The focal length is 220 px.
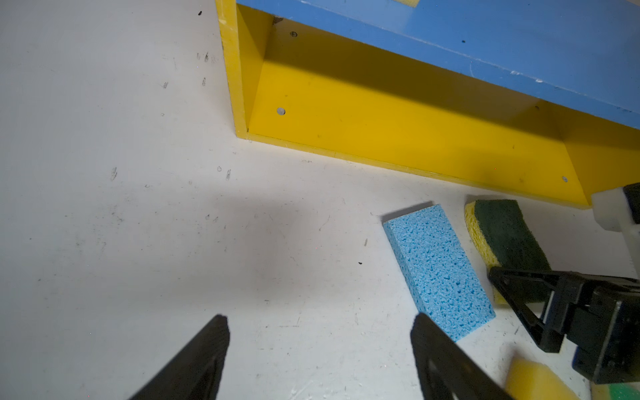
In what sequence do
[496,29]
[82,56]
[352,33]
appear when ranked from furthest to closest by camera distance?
[82,56]
[496,29]
[352,33]

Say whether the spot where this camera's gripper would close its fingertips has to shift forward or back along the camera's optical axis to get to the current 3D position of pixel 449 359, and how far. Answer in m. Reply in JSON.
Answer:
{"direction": "back", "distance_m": 0.025}

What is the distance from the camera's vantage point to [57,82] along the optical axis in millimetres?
225

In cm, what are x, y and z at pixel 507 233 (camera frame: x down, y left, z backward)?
(4.1, -21.9, -26.0)

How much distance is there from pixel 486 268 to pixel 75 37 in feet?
1.718

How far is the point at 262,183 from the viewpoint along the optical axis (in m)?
0.237

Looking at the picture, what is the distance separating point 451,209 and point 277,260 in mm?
221

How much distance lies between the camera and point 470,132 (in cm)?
32.5

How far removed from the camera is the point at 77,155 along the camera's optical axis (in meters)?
0.206

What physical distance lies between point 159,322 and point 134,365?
0.028m

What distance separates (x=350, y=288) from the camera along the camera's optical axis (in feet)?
0.722

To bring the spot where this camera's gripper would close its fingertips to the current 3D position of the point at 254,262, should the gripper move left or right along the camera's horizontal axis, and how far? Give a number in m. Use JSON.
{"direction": "left", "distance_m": 0.059}

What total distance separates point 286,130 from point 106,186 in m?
0.174

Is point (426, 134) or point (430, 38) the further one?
point (426, 134)

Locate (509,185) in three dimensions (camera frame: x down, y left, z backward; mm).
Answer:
(-13, -260, -307)

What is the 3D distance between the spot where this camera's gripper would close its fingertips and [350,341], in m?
0.134

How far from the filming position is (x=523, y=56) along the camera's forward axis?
0.166m

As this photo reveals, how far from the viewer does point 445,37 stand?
150 mm

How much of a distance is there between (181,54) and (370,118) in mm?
240

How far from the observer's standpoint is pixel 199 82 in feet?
0.858

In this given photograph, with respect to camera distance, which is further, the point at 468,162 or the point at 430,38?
the point at 468,162

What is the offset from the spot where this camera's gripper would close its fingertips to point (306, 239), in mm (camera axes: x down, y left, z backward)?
(-9, 12, -132)

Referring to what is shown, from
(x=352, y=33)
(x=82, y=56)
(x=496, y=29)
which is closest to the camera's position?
(x=352, y=33)

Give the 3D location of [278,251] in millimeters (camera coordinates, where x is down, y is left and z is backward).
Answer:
(50, 38, -217)

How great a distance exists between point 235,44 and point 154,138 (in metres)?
0.139

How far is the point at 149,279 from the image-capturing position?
186 millimetres

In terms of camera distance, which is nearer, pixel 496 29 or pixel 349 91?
pixel 496 29
